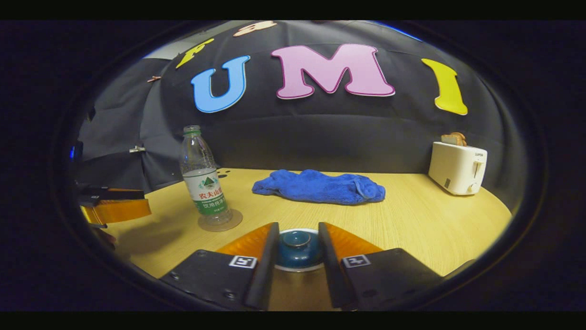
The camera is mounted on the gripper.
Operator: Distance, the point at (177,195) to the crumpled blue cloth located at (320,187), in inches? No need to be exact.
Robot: 21 inches
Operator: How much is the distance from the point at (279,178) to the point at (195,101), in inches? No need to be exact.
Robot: 25 inches
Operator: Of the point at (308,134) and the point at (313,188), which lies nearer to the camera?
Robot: The point at (313,188)
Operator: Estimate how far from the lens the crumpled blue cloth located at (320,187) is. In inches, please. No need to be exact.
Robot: 14 inches
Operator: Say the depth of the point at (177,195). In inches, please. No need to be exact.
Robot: 16 inches
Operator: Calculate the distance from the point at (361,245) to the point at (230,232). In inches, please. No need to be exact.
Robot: 9 inches
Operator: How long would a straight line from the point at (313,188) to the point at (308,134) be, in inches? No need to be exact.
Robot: 9 inches
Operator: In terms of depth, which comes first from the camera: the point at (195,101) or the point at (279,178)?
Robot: The point at (279,178)
